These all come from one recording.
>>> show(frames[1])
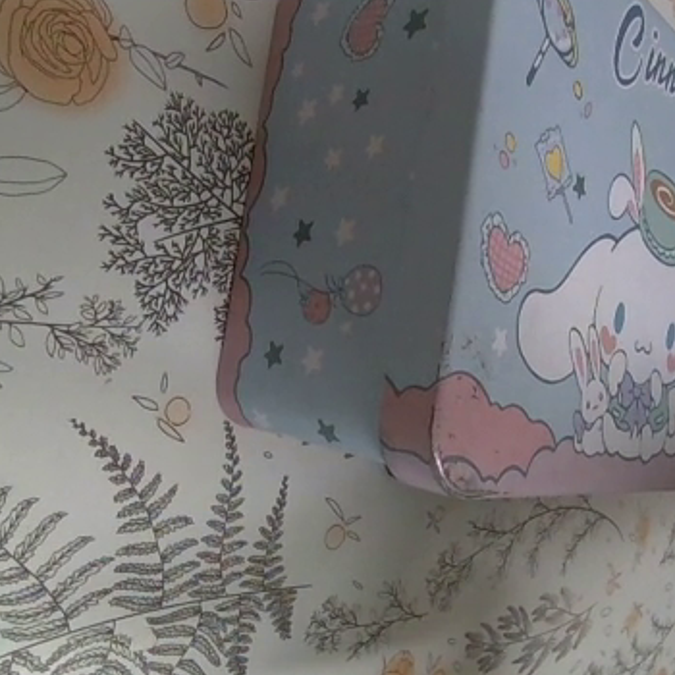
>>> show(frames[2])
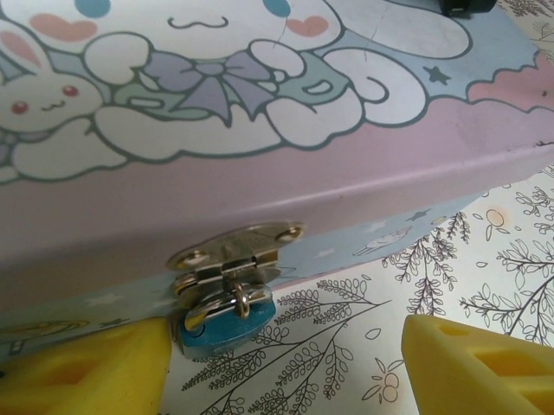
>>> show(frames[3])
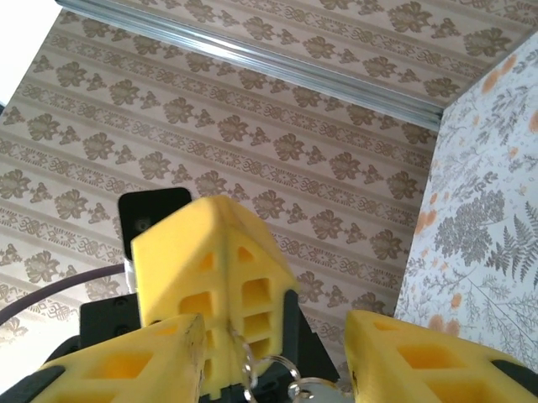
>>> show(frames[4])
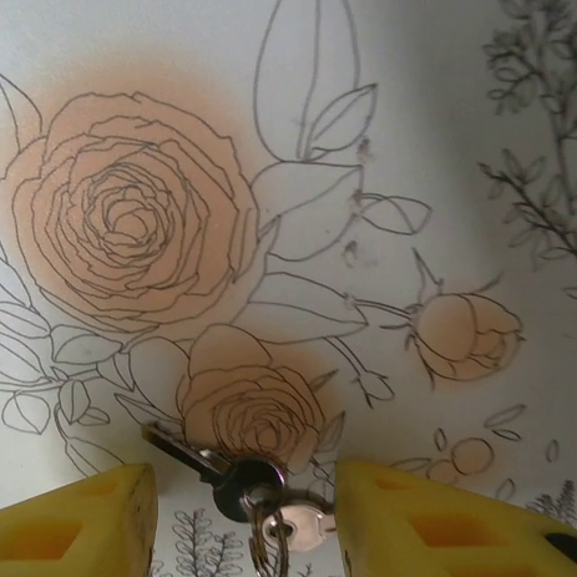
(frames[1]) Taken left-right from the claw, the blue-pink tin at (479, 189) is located 2.7 cm to the right.
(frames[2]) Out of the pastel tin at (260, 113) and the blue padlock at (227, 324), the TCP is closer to the blue padlock.
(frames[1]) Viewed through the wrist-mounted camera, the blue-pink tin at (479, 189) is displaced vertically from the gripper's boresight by 3.2 cm up.
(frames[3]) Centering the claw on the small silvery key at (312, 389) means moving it 1.6 cm to the right and 5.5 cm down.
